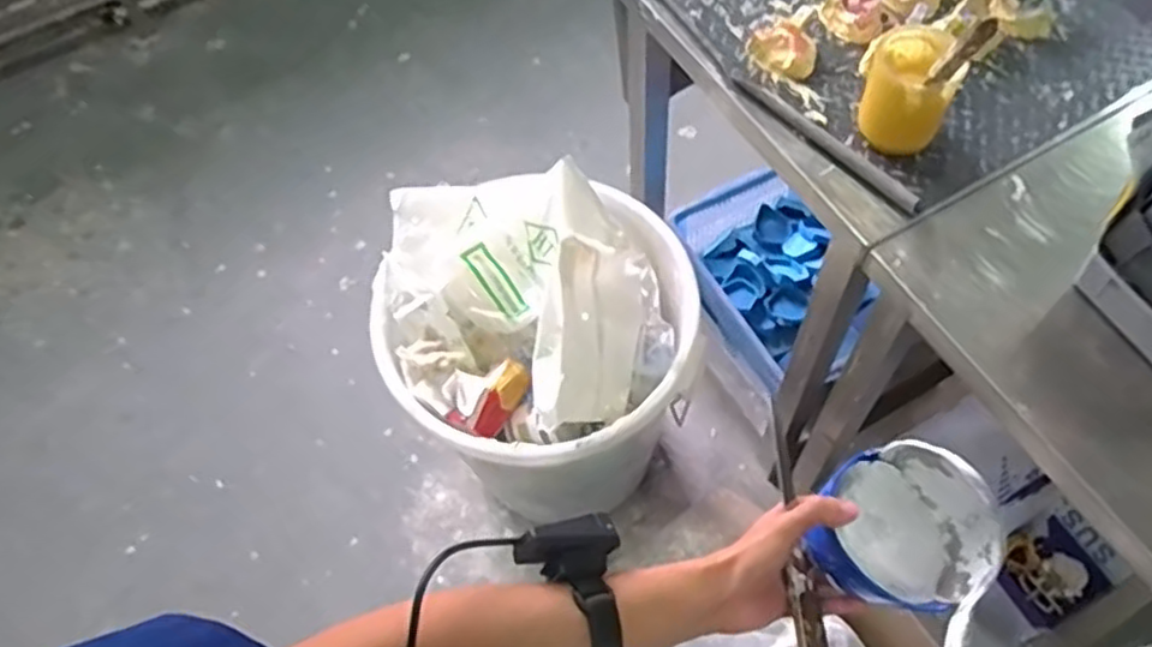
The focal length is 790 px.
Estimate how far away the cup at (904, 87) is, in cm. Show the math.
Endpoints: (907, 25), (907, 156)
True size ≈ 15.8 cm
Size in pixels = 156 - 25 = 131 px
Depth = focal length · true size / size in pixels = 790 · 15.8 / 131 = 95.3 cm
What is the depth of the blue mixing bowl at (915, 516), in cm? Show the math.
Endpoints: (803, 538), (1004, 538)
True size ≈ 14.9 cm
Size in pixels = 1004 - 803 = 201 px
Depth = focal length · true size / size in pixels = 790 · 14.9 / 201 = 58.6 cm
